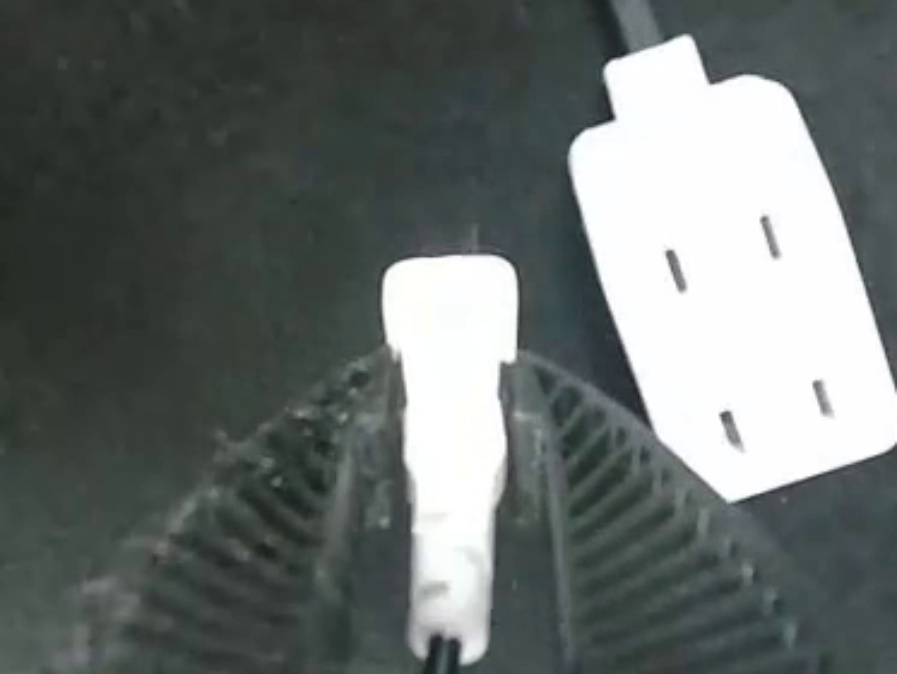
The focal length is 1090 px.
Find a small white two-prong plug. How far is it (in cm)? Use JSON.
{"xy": [446, 316], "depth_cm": 12.8}
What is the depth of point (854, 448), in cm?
13.6
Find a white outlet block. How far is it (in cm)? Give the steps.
Pixel: (734, 275)
Edges: (654, 46), (798, 480)
Apparent size = sqrt((798 - 654)^2 + (480 - 46)^2) = 457 px
True size: about 5.7 cm
Depth = focal length * true size / apparent size = 1090 * 5.7 / 457 = 13.6 cm
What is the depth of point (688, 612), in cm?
9.0
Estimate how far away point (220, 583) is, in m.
0.092
